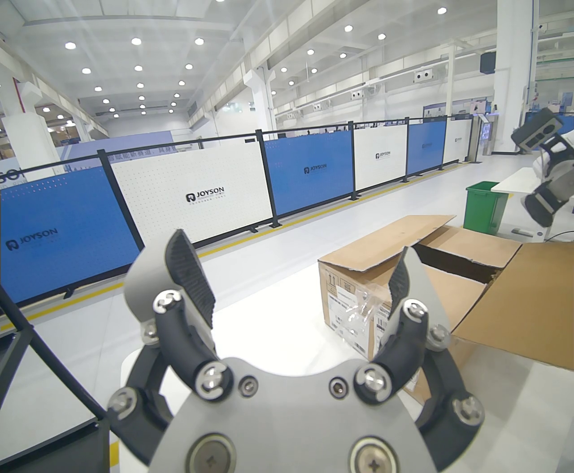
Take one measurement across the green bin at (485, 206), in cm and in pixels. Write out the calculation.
True span ≈ 31.7 cm
Edge pixels: (466, 202), (503, 210)
Span in the image = √((503 − 466)² + (210 − 202)²) = 38 px
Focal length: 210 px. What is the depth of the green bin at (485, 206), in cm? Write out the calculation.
Depth = focal length × true span ÷ span in the image = 210 × 31.7 ÷ 38 = 175.2 cm
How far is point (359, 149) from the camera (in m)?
3.11
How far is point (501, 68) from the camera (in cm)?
377.0
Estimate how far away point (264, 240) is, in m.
2.44
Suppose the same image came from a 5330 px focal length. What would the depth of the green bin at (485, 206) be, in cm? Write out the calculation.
Depth = focal length × true span ÷ span in the image = 5330 × 31.7 ÷ 38 = 4446.3 cm
